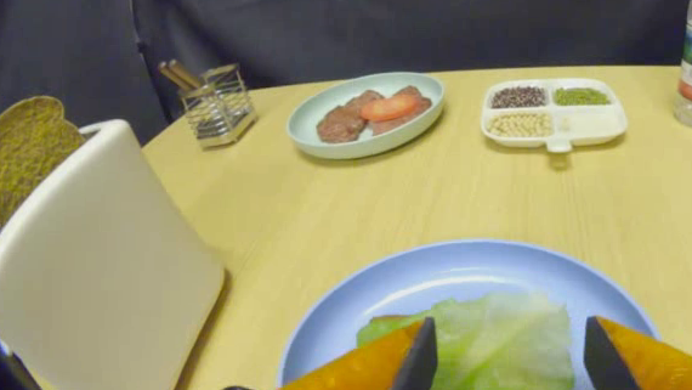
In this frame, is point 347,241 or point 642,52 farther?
point 642,52

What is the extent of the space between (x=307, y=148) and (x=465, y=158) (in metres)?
0.18

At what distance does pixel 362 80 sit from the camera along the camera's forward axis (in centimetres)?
56.1

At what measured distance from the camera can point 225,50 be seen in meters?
0.83

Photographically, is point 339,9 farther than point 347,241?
Yes

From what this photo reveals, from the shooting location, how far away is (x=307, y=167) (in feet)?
1.49

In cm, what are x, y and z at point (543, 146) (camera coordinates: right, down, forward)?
(20.0, -5.7, 36.1)

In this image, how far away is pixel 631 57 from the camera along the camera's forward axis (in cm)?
53.7

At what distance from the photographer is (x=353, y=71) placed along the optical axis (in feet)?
2.50

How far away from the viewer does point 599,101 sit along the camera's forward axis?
38.1cm

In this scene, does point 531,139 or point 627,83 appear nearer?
point 531,139

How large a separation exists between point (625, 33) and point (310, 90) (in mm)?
602

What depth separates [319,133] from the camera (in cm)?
49.0

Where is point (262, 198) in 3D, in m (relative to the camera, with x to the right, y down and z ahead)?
(-0.092, 0.006, 0.418)

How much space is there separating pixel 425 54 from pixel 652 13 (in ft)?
1.47

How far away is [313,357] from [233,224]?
0.692 feet

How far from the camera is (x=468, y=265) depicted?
242 millimetres
